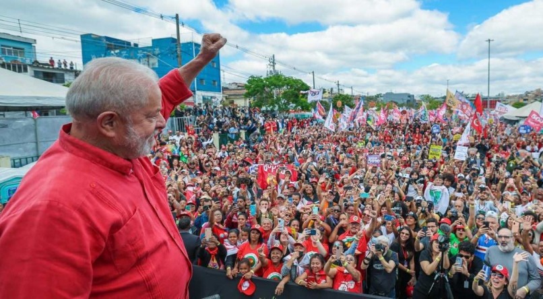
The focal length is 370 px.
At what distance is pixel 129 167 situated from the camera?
1185 millimetres

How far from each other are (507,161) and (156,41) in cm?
4016

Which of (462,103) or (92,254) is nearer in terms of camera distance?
(92,254)

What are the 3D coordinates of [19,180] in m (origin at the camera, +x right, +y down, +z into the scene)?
(-5.51, 0.67, 8.00)

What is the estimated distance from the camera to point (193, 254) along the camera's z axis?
5355 mm

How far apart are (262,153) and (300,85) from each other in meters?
24.0

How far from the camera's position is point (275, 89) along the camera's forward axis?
36031 millimetres

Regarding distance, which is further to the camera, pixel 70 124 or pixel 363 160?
pixel 363 160

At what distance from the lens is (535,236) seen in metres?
5.55

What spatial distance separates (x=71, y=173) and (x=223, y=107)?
27.9 metres

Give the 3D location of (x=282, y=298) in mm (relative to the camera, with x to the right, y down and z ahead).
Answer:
(147, 1974, 4840)

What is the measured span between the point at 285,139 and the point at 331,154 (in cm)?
490

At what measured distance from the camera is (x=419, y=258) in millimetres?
5191

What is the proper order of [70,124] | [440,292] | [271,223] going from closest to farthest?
[70,124], [440,292], [271,223]

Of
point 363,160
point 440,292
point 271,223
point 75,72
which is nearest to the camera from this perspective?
point 440,292

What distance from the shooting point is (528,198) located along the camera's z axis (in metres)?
7.50

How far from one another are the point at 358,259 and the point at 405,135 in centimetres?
1906

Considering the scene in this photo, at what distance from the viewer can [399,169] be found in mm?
11555

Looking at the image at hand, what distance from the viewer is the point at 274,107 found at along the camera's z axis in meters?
36.5

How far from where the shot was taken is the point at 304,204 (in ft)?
26.0

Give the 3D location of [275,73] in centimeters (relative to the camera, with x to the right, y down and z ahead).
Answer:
(49, -1014, 4850)

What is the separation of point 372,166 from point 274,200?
4.25 metres
